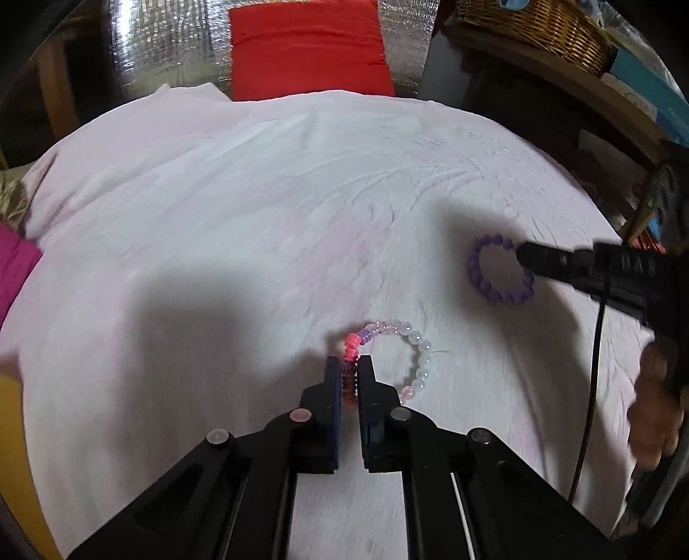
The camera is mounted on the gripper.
What's the depth to the white cloth @ column 259, row 206? I need it in centimeters. Just the number. 20.1
